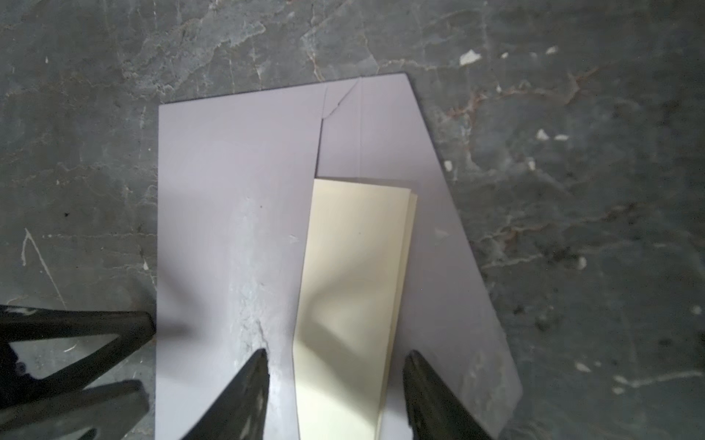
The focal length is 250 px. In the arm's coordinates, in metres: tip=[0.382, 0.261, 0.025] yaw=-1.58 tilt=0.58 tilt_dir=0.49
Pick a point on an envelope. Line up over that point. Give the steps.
Envelope: pixel (246, 149)
Where the gripper would land: (341, 349)
Gap right in the image: about -0.048 m
Gap up in the image: about 0.084 m
Image right, in the arm's axes = (cos(yaw), sin(yaw)) = (cos(-1.58), sin(-1.58)) = (-0.009, -1.000)
Image up, in the arm's axes = (-sin(yaw), cos(yaw)) = (1.000, -0.009)
Move = gap right * image right + gap up * image up = -0.048 * (-0.009, -1.000) + 0.084 * (1.000, -0.009) = (0.084, 0.047) m
New position = tip + move = (0.382, 0.261) + (0.084, 0.047) = (0.466, 0.308) m
Distance to move = sqrt(0.084^2 + 0.047^2) = 0.096 m
Lined up to begin with (within 0.02 m)? 0.096 >= 0.02, so no
